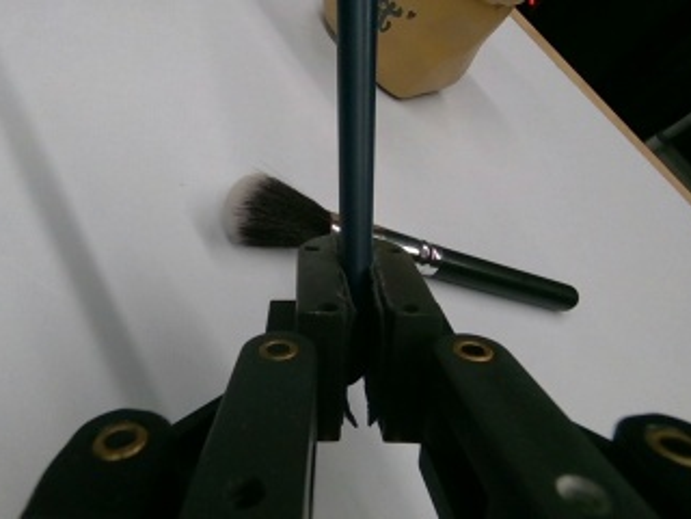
Q: Work out how far the thin dark handle at pixel <353, 130> is from the camera's viewpoint.
A: about 0.075 metres
Q: I want to know how far the makeup brush at pixel <489, 275> is from the camera.
A: about 0.187 metres
Q: Range to the spot at <249, 308>?
A: about 0.141 metres
Q: The spot at <564, 126> — depth?
A: about 0.329 metres
Q: Give me the depth of the spot at <139, 386>.
A: about 0.114 metres
Q: For this image, is the camera closer to the spot at <679, 290> or not, when compared with the spot at <119, 273>? Reply YES or NO.
A: NO
Q: The spot at <599, 33> — depth?
A: about 1.506 metres
